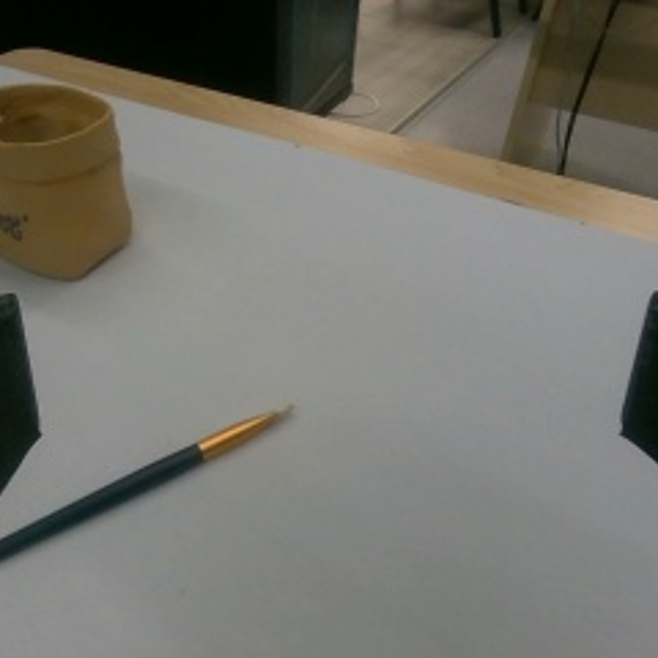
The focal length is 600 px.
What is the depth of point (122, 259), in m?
0.330
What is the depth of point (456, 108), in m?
2.269
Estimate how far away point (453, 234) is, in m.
0.357
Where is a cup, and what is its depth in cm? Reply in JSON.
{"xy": [42, 187], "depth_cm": 27.6}
